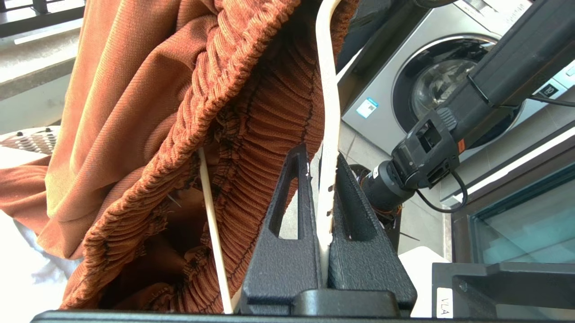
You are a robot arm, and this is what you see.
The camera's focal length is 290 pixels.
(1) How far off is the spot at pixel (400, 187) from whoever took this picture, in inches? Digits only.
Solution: 19.0
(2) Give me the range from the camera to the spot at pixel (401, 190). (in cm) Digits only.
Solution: 48.2
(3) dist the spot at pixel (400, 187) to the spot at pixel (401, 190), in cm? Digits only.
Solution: 0.5
